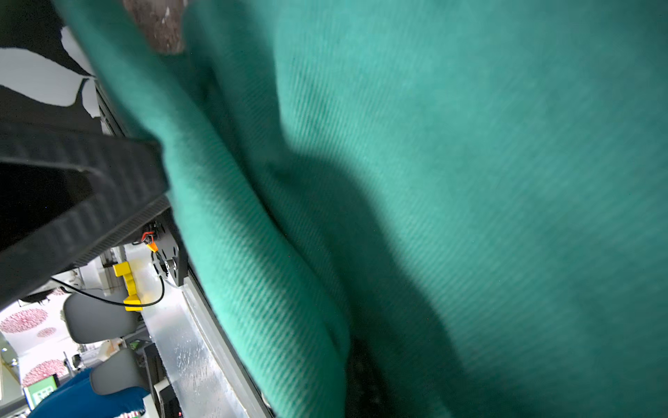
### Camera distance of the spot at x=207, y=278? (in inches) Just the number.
2.6

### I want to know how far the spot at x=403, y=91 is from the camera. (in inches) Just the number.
1.9

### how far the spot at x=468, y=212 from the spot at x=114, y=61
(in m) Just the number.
0.103

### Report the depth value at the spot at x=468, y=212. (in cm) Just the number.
4.8

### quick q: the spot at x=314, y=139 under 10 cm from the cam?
Yes.

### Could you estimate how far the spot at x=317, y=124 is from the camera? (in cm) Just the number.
6.1

